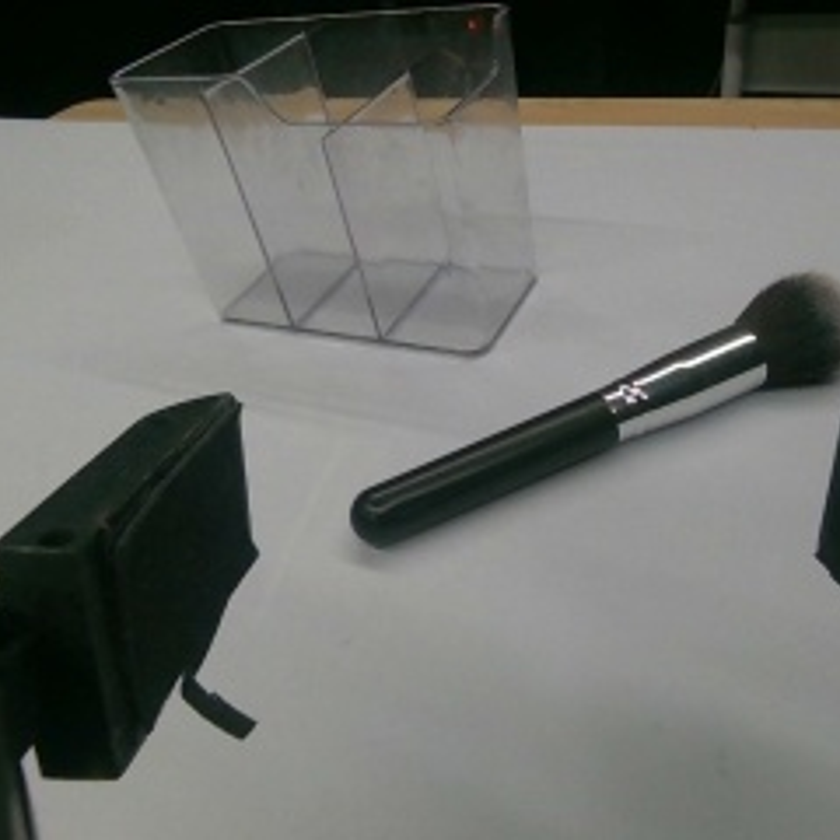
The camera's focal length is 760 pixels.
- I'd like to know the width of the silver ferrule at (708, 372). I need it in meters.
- Probably around 0.019 m.
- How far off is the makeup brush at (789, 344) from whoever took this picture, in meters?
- That's 0.226 m.
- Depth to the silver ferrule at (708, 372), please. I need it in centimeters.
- 22.5 cm.
